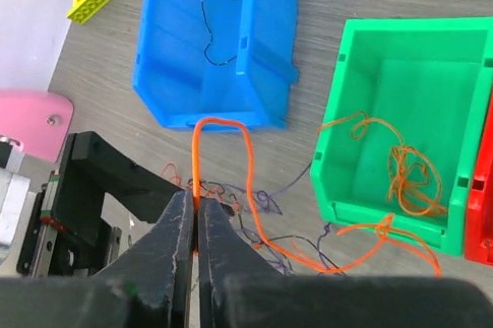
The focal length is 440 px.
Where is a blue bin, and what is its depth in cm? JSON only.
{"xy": [222, 73], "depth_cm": 55.8}
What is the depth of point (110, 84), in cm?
69.7
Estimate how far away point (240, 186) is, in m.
0.518
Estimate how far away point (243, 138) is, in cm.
52.8
